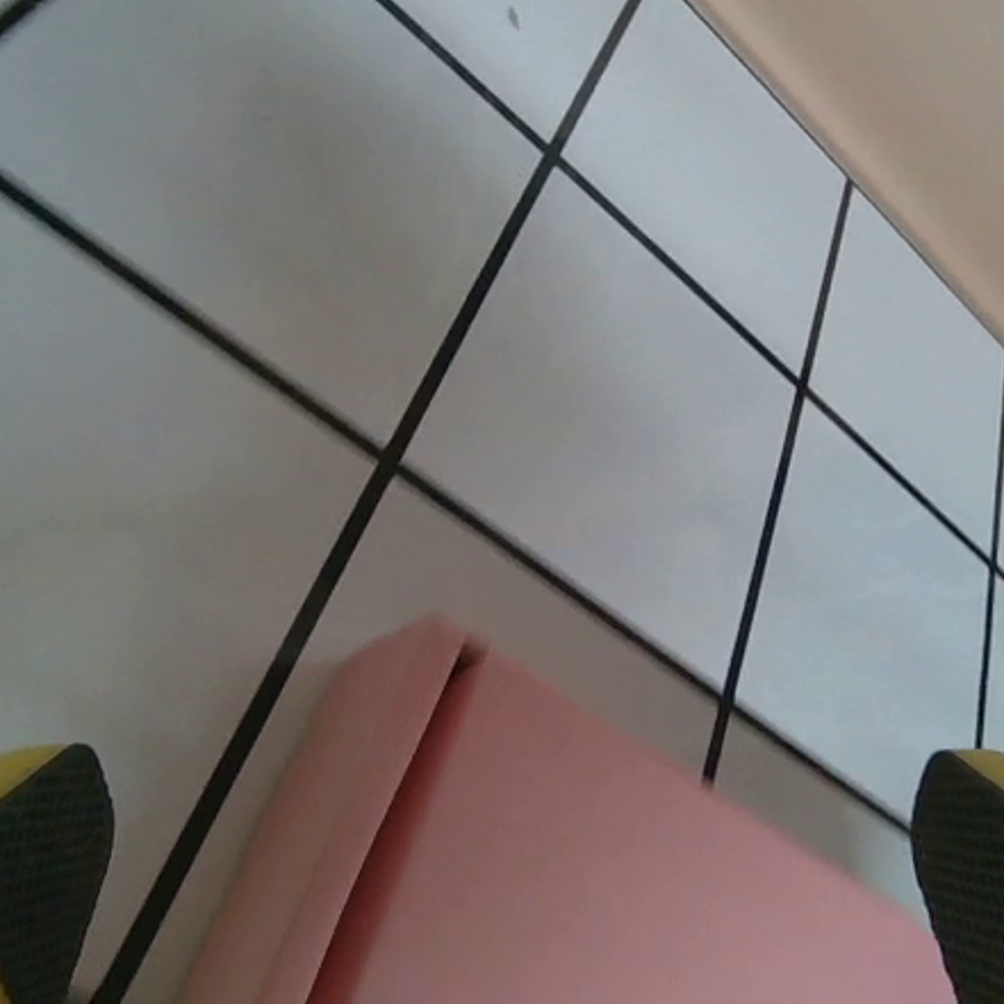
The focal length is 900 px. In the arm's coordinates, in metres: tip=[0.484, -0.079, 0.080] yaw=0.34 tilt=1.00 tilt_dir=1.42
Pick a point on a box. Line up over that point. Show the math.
Box: pixel (663, 868)
Going straight down, the gripper lands at: (383, 795)
Gap right in the image ≈ 0.046 m
Gap up in the image ≈ -0.010 m
Image right, in the arm's axes = (cos(yaw), sin(yaw)) = (cos(0.34), sin(0.34)) = (0.943, 0.333)
Image up, in the arm's axes = (-sin(yaw), cos(yaw)) = (-0.333, 0.943)
Move = gap right × image right + gap up × image up = 0.046 × (0.943, 0.333) + (-0.010) × (-0.333, 0.943) = (0.047, 0.006) m
Target = tip + move = (0.484, -0.079) + (0.047, 0.006) = (0.531, -0.073) m
Distance to move = √(0.047² + 0.006²) = 0.047 m
Lined up already (within 0.02 m)? 0.047 ≥ 0.02, so no
